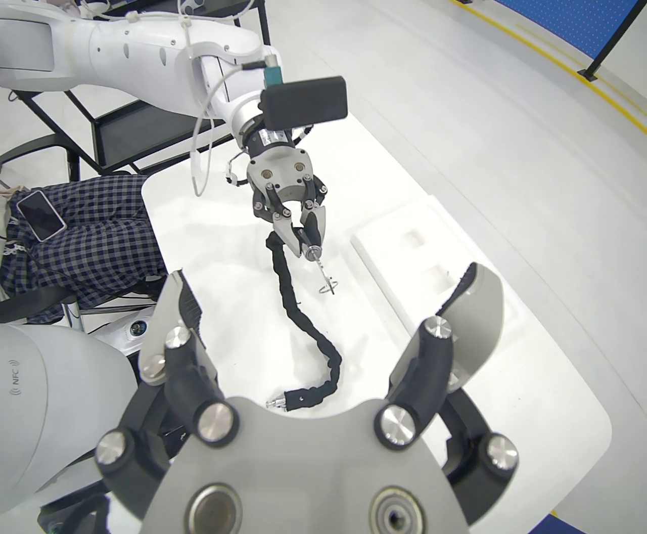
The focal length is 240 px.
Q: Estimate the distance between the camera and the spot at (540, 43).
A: roughly 1.821 meters
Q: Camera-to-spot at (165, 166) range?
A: roughly 1.202 meters
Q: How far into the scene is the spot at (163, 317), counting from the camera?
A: roughly 0.092 meters
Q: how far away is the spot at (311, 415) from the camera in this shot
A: roughly 0.407 meters
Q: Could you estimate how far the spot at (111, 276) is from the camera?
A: roughly 0.595 meters
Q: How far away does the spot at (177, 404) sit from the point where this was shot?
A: roughly 0.063 meters
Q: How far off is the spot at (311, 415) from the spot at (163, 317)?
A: roughly 0.406 meters
